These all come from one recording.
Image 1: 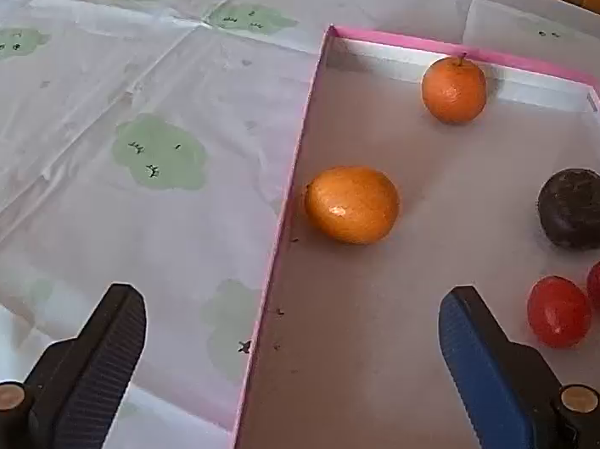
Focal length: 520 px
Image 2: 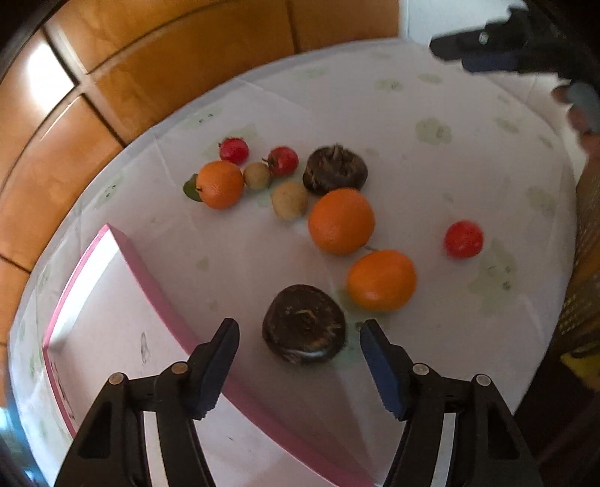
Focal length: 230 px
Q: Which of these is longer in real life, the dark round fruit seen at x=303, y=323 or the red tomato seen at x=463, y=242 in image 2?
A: The dark round fruit.
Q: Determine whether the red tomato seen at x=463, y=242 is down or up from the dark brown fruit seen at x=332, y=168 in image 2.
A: Down.
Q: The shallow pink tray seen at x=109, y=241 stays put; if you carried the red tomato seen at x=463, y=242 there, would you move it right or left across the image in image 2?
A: Left.
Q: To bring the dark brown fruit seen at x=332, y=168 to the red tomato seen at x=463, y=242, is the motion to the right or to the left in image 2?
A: Right.
